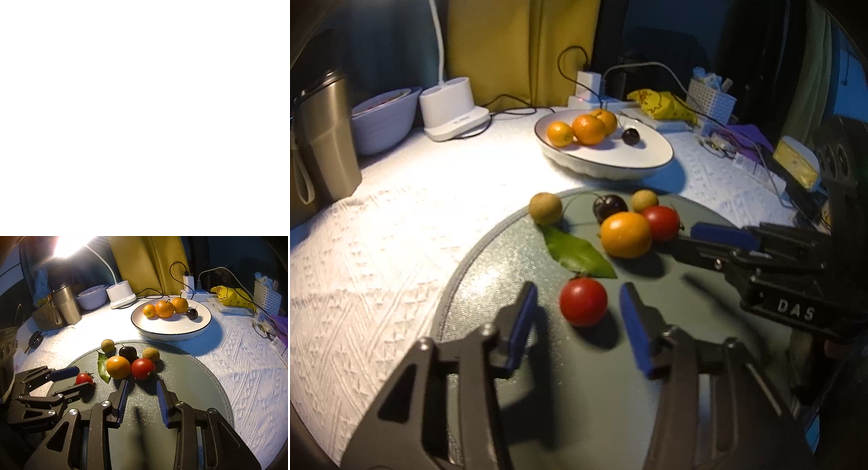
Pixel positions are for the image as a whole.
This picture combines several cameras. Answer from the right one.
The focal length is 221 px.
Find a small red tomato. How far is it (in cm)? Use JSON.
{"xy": [582, 301], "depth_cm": 10.9}
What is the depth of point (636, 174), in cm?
20.9
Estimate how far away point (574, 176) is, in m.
0.23
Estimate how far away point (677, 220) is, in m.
0.16
